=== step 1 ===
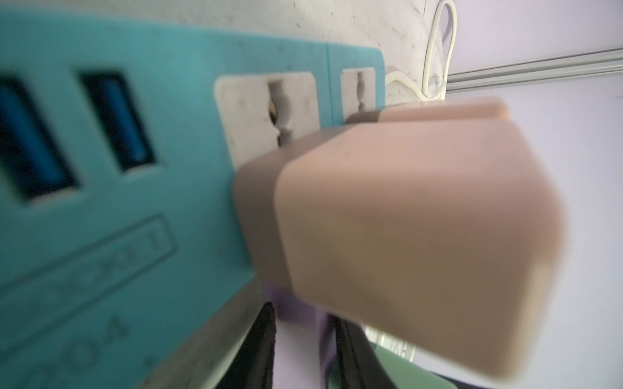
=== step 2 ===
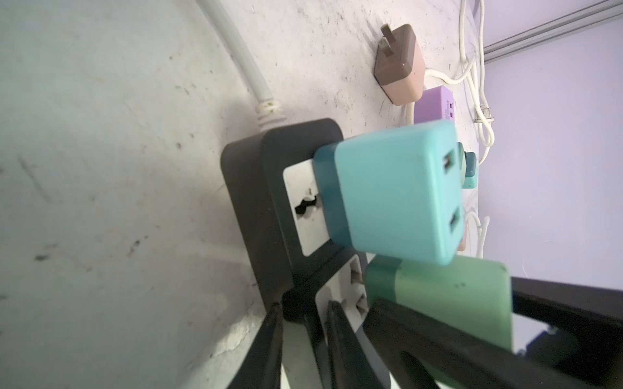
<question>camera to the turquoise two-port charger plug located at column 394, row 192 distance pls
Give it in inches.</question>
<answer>2.6 inches</answer>
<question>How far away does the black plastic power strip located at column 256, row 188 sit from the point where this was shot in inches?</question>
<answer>3.2 inches</answer>
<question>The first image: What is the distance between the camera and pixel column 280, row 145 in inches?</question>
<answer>2.3 inches</answer>
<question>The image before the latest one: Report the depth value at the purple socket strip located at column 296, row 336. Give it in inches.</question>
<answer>3.5 inches</answer>
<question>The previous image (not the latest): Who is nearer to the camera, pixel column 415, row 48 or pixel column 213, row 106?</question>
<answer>pixel column 213, row 106</answer>
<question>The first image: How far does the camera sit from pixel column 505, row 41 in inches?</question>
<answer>17.2 inches</answer>
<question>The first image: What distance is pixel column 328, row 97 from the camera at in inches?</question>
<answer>2.8 inches</answer>
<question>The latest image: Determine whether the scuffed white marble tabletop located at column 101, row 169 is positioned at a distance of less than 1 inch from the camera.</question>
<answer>no</answer>
